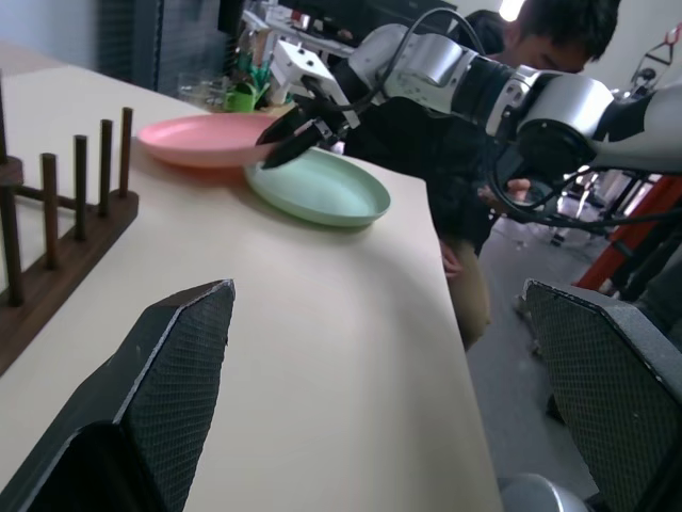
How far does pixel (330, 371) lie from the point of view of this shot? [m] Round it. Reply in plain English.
In this image, the depth of pixel (330, 371) is roughly 0.30m.

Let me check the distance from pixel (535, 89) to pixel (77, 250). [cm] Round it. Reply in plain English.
The actual distance between pixel (535, 89) and pixel (77, 250) is close to 40cm.

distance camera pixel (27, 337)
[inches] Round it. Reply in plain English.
From the viewpoint of this photo, pixel (27, 337) is 9in away.

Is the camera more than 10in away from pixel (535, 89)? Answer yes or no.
yes

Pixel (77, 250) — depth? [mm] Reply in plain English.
From the viewpoint of this photo, pixel (77, 250) is 301mm away.

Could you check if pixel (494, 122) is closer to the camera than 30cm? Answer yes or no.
no

